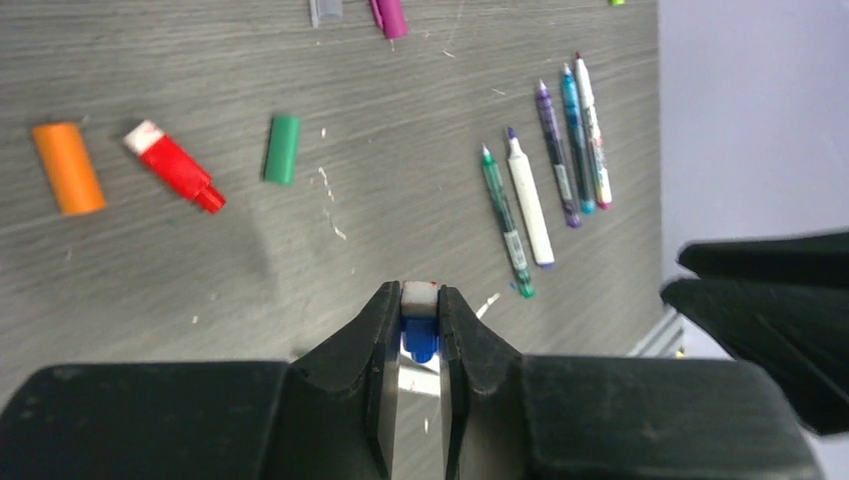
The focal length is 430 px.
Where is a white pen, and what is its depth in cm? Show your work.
Pixel: (582, 75)
Edges: (579, 53), (606, 208)
Size in the image = sqrt((606 - 579)^2 + (208 - 53)^2) = 157 px
True size ≈ 13.0 cm
Distance from the camera = focal length * true size / size in the image = 430 * 13.0 / 157 = 35.6 cm
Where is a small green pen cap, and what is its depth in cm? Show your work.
Pixel: (281, 157)
Edges: (277, 183), (287, 116)
Size in the image = sqrt((287 - 277)^2 + (183 - 116)^2) = 68 px
True size ≈ 3.0 cm
Distance from the camera = focal length * true size / size in the image = 430 * 3.0 / 68 = 19.0 cm
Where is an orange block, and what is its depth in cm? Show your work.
Pixel: (60, 144)
Edges: (52, 123), (86, 213)
Size in the image = sqrt((86 - 52)^2 + (213 - 123)^2) = 96 px
True size ≈ 3.1 cm
Distance from the camera = focal length * true size / size in the image = 430 * 3.1 / 96 = 13.9 cm
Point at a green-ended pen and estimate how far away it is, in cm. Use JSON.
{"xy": [491, 167], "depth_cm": 28.0}
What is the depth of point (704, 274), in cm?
20.5
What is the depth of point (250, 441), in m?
0.031
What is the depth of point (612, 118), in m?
0.380
